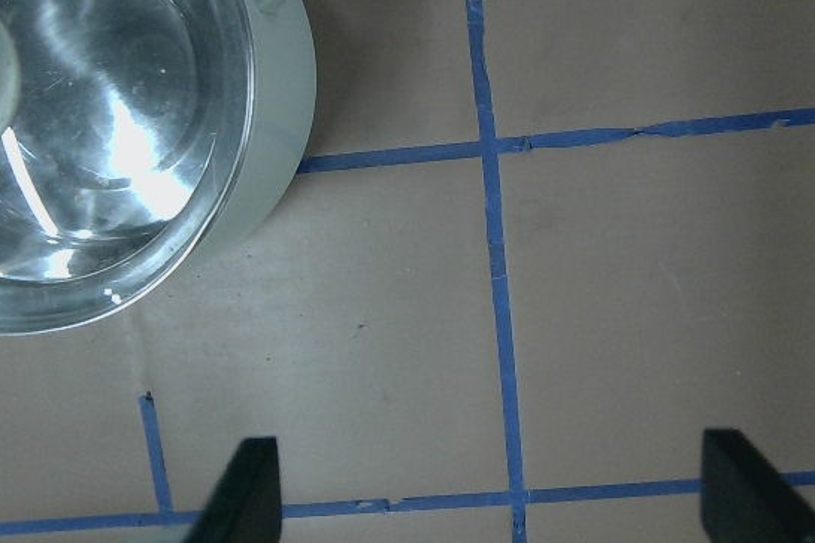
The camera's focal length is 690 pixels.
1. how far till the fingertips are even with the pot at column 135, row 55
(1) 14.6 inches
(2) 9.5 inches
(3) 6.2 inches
2
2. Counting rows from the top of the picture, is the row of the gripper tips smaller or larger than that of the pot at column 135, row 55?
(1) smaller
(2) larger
2
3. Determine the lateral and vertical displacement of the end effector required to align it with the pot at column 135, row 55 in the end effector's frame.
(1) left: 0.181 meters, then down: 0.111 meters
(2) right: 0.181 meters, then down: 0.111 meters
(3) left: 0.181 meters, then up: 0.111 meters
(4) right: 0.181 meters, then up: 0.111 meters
3
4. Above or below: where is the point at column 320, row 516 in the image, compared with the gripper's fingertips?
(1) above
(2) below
2
